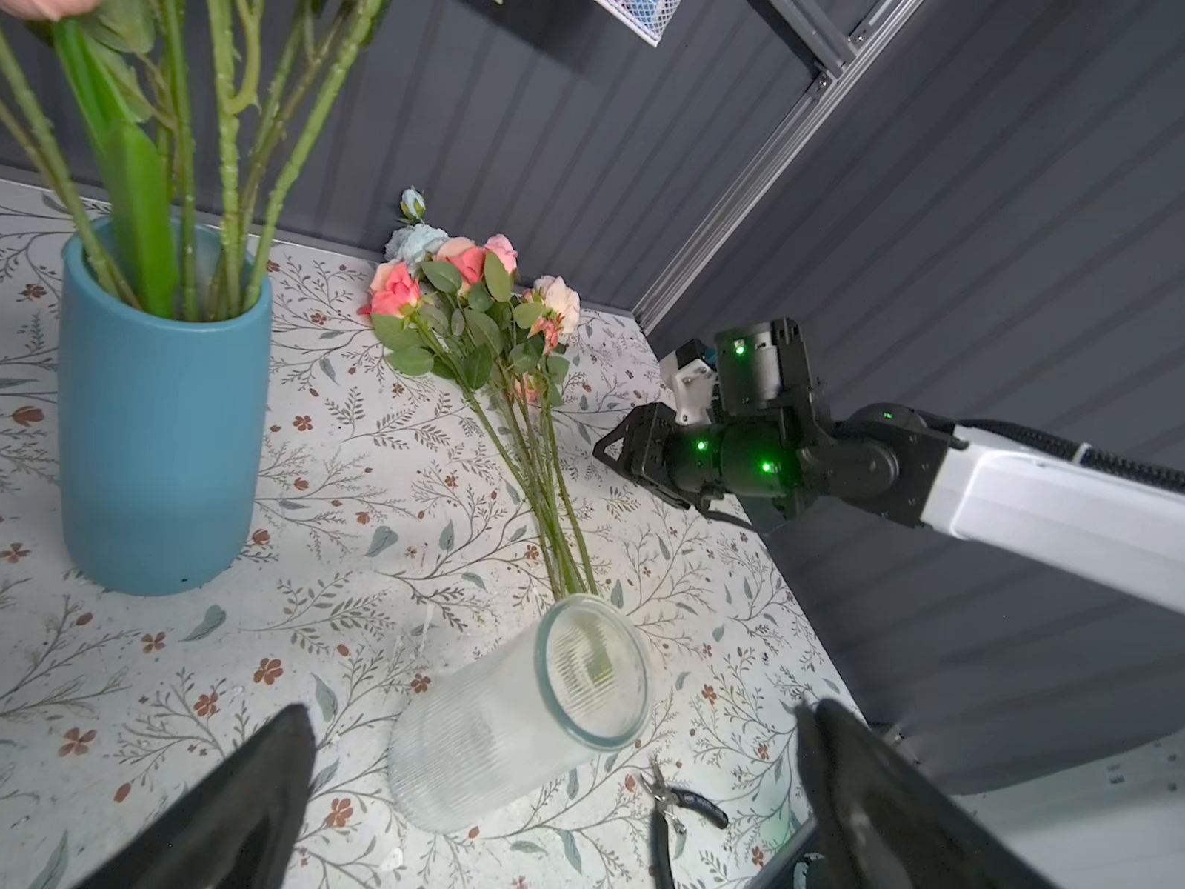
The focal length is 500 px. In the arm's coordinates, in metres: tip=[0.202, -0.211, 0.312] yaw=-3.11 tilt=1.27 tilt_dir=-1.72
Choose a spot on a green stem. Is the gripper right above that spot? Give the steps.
Green stem: at (190, 211)
Where the gripper would land: (282, 883)
Gap right in the picture ≈ -0.144 m
Gap up in the picture ≈ 0.199 m
Picture right, in the arm's axes = (cos(yaw), sin(yaw)) = (cos(-3.11), sin(-3.11)) = (-1.000, -0.032)
Picture up, in the arm's axes = (-sin(yaw), cos(yaw)) = (0.032, -1.000)
Move = gap right · picture right + gap up · picture up = -0.144 · (-1.000, -0.032) + 0.199 · (0.032, -1.000) = (0.150, -0.194) m
Target = tip + move = (0.202, -0.211) + (0.150, -0.194) = (0.352, -0.405) m
Distance to move = √(0.150² + (-0.194)²) = 0.245 m
Lined up (within 0.02 m)? 0.245 ≥ 0.02, so no
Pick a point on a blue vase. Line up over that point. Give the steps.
Blue vase: at (161, 384)
Where the gripper would land: (282, 883)
Gap right in the picture ≈ -0.126 m
Gap up in the picture ≈ 0.136 m
Picture right, in the arm's axes = (cos(yaw), sin(yaw)) = (cos(-3.11), sin(-3.11)) = (-1.000, -0.032)
Picture up, in the arm's axes = (-sin(yaw), cos(yaw)) = (0.032, -1.000)
Move = gap right · picture right + gap up · picture up = -0.126 · (-1.000, -0.032) + 0.136 · (0.032, -1.000) = (0.130, -0.132) m
Target = tip + move = (0.202, -0.211) + (0.130, -0.132) = (0.332, -0.343) m
Distance to move = √(0.130² + (-0.132)²) = 0.185 m
Lined up already (within 0.02 m)? 0.185 ≥ 0.02, so no
